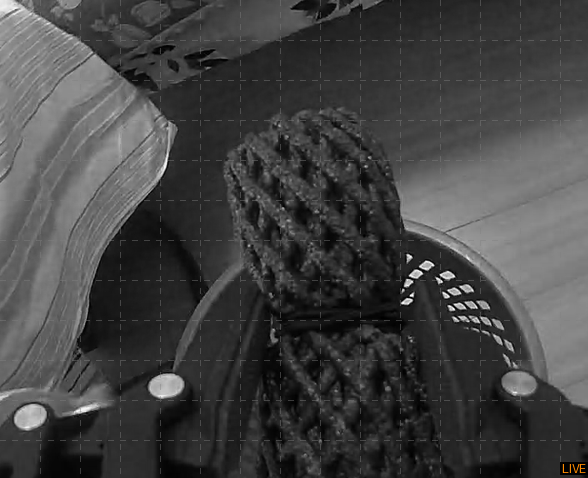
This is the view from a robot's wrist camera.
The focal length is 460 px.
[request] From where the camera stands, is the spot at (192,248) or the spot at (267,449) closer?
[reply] the spot at (267,449)
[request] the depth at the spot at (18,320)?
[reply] 27.8 cm
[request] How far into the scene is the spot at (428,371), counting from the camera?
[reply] 9.8 cm
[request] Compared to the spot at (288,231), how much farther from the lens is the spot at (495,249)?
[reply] 41.4 cm
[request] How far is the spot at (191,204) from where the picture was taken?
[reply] 72.3 cm
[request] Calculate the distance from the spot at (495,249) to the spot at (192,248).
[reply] 43.1 cm
